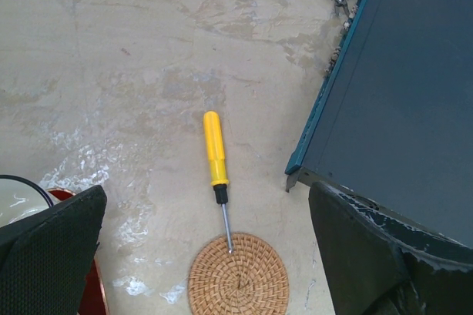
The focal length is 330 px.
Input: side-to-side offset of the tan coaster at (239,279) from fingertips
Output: 0.020m right
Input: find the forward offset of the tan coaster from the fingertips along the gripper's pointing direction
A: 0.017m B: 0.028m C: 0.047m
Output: B
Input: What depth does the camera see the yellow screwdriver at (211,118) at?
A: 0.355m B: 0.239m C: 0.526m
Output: A
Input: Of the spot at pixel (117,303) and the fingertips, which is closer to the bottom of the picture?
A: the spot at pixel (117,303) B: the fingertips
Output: A
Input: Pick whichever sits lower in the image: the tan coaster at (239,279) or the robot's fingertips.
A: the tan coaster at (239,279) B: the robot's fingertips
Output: A
